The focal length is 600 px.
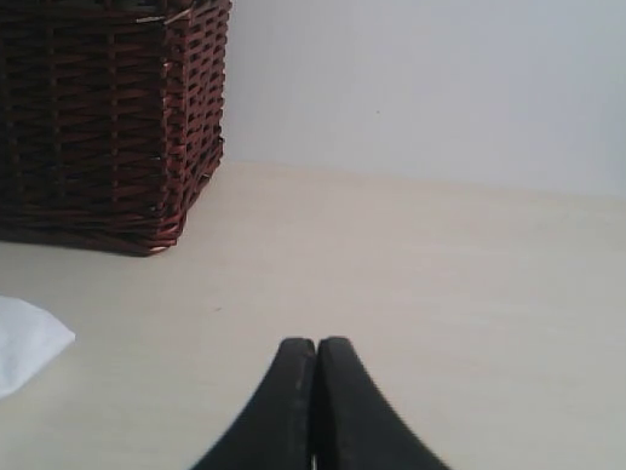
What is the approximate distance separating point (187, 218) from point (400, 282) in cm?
19.9

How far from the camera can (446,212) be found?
63.0 centimetres

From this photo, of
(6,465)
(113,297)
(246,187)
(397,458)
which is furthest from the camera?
(246,187)

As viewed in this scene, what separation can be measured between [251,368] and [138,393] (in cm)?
7.1

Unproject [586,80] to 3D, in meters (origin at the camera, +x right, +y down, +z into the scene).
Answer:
(0.303, -0.171, 0.660)

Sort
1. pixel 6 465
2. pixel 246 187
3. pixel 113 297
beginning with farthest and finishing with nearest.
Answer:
pixel 246 187
pixel 113 297
pixel 6 465

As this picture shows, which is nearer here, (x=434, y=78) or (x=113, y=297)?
(x=113, y=297)

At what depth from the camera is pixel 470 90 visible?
0.67m

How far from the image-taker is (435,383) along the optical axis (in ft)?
1.34

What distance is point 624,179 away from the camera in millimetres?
727

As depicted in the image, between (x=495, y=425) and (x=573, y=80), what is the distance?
0.44m

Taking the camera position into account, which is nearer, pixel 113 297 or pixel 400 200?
pixel 113 297

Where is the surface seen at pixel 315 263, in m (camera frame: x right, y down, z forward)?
(0.002, 0.024, 0.504)

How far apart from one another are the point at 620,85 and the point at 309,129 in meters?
0.35

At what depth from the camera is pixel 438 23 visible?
628 millimetres

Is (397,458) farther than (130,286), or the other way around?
(130,286)

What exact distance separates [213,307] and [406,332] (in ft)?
0.47

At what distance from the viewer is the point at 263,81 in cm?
66.3

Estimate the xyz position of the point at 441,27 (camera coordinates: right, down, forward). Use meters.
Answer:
(0.137, -0.221, 0.631)

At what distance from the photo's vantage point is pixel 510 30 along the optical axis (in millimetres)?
632

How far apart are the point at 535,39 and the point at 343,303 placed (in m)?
0.38

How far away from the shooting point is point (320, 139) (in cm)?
70.0

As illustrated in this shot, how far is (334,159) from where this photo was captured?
71.3 centimetres
